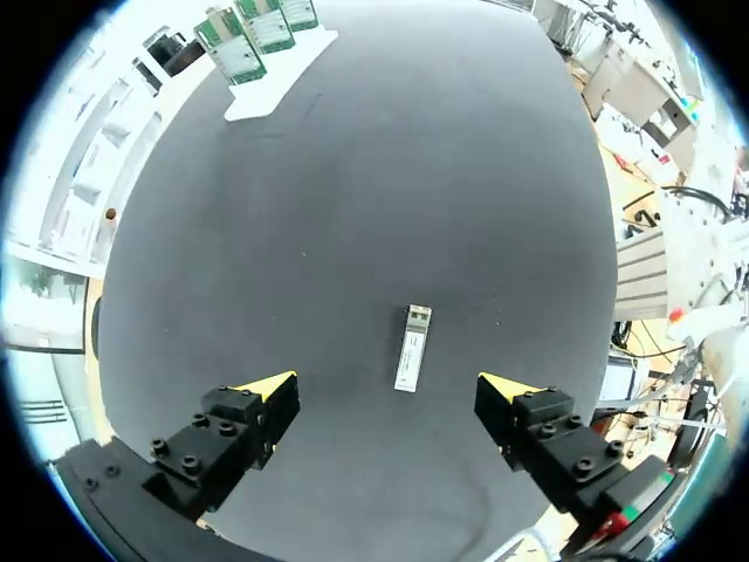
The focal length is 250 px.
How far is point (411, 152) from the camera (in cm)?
18.6
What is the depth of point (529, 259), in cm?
16.6
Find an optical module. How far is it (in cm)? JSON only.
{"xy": [411, 347], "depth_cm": 15.4}
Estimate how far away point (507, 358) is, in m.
0.16
